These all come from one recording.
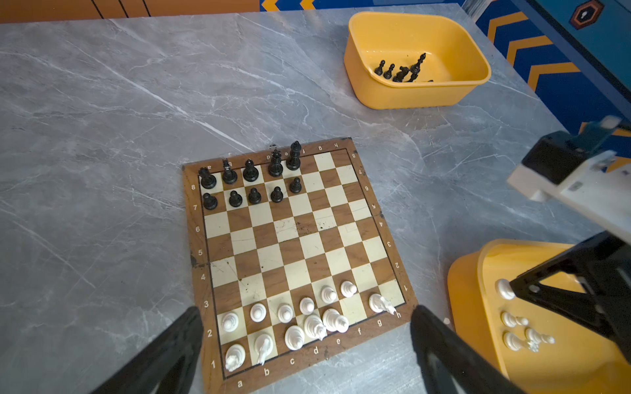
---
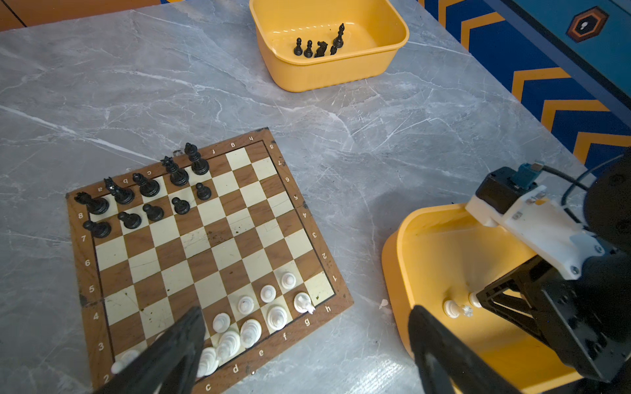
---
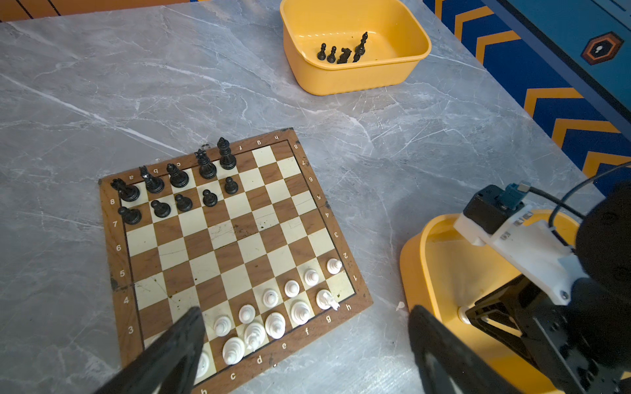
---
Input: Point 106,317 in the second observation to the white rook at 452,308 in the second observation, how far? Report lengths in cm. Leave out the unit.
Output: 36.3
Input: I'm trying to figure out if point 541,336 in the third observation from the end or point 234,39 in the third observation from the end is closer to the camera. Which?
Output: point 541,336 in the third observation from the end
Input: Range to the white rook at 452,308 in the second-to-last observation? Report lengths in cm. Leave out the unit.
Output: 25.8
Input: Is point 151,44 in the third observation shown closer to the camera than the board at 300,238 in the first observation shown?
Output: No.
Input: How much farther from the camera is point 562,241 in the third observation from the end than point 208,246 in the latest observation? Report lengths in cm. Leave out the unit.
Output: 10.9
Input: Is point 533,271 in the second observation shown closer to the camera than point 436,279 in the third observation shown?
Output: Yes.
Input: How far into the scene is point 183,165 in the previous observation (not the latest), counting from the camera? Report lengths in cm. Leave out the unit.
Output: 27.5
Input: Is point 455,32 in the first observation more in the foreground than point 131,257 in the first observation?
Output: No.
